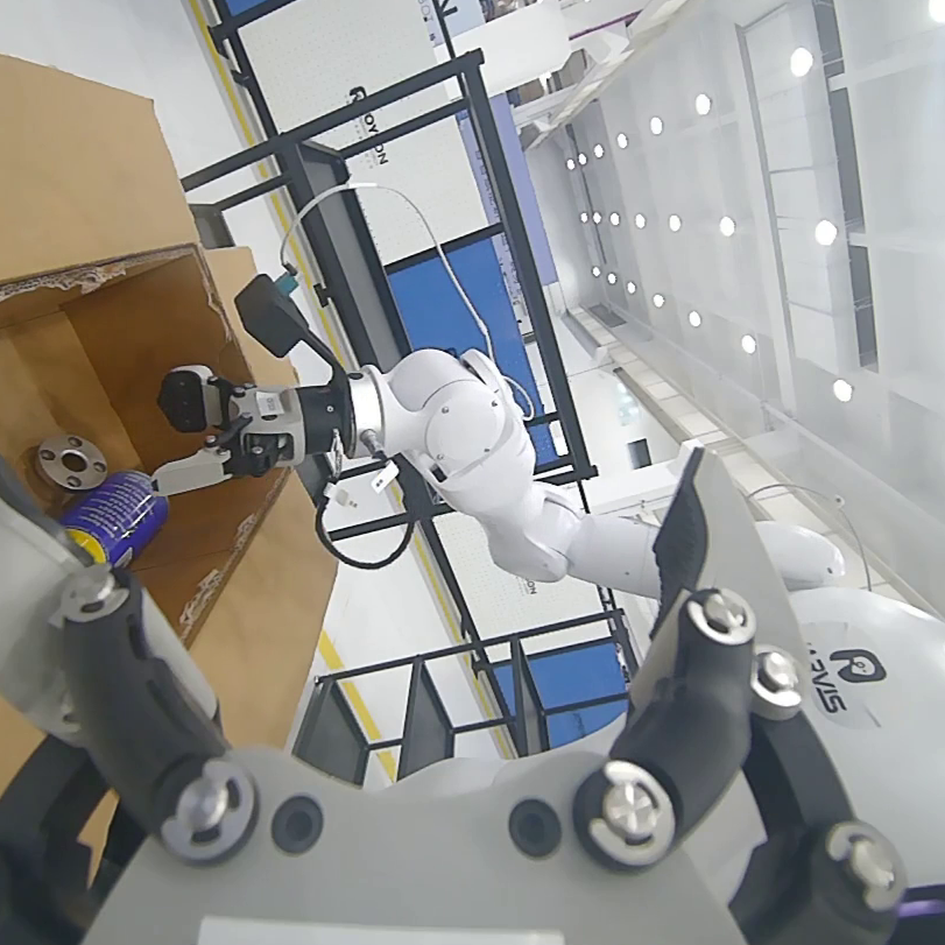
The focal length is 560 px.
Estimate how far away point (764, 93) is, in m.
4.42
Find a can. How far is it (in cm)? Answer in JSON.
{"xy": [122, 513], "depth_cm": 45.1}
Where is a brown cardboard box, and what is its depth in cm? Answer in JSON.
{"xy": [25, 214], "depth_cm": 29.9}
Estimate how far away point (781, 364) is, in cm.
518.6
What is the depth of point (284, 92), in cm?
283.8
